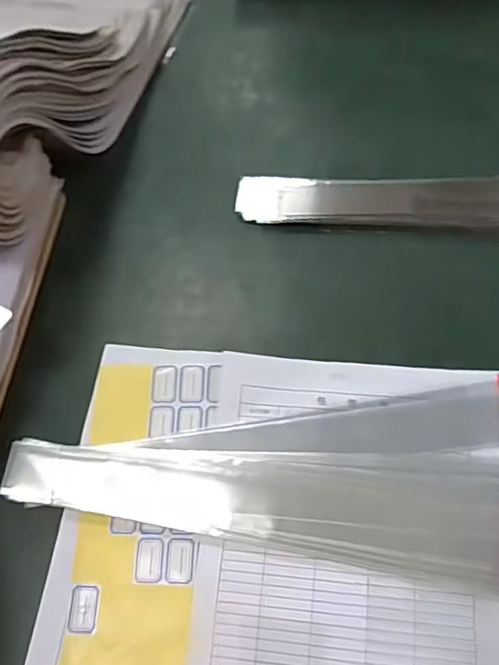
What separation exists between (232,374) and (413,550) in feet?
0.597

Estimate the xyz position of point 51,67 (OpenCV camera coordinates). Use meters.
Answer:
(-0.152, -0.198, 0.476)

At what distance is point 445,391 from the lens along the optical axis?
0.425m

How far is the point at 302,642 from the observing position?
346 mm

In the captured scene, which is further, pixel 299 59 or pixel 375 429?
pixel 299 59

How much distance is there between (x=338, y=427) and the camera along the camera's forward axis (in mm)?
410

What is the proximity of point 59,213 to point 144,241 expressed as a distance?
0.081 m

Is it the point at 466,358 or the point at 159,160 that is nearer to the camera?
the point at 466,358

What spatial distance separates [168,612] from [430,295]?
31.0 cm

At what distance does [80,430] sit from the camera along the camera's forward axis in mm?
430

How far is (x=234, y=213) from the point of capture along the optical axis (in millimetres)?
521

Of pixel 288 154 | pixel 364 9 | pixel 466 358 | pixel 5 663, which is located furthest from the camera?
pixel 364 9

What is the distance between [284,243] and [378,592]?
289 mm

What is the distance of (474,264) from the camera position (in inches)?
18.58

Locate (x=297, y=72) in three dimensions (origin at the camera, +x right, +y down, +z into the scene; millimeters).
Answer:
(45, -236, 580)

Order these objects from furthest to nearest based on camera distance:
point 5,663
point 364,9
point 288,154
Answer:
point 364,9
point 288,154
point 5,663

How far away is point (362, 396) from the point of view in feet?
1.407

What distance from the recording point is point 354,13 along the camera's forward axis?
2.034 feet

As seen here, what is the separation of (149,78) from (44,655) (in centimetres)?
52.3

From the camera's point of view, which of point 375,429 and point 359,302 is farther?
point 359,302

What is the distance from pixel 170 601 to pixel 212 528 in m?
0.056

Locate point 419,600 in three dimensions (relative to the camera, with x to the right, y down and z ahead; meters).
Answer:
(0.112, 0.178, 0.352)

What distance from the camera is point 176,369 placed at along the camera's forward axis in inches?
17.74
